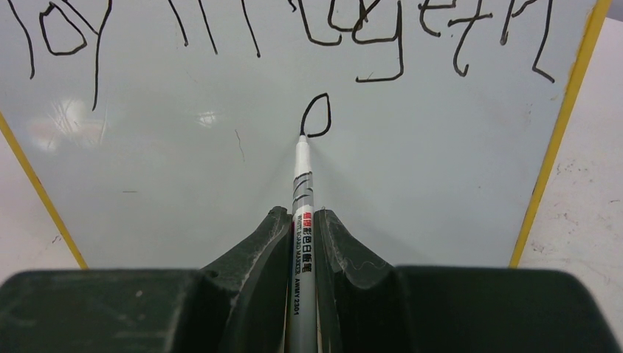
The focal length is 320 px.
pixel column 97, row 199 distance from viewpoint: 0.233 meters
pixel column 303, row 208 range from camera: 0.135 meters
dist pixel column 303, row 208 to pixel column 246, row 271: 0.062 meters
